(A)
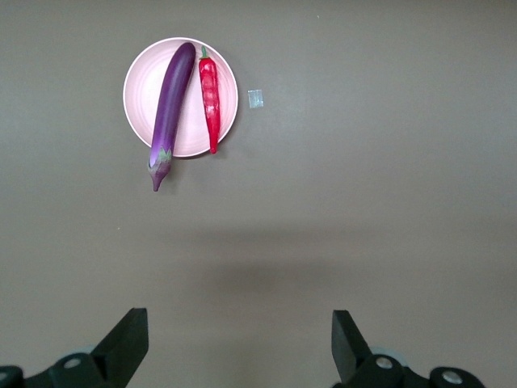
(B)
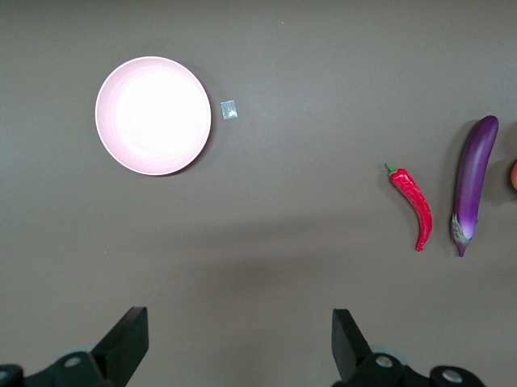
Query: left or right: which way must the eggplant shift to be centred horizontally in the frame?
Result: left
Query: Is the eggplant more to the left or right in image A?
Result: left
